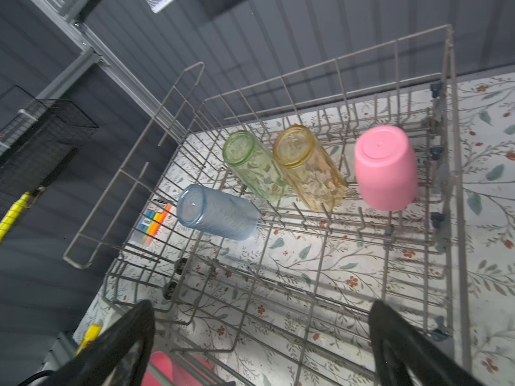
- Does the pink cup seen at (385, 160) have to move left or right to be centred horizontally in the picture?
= left
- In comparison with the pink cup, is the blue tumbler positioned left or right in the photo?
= left
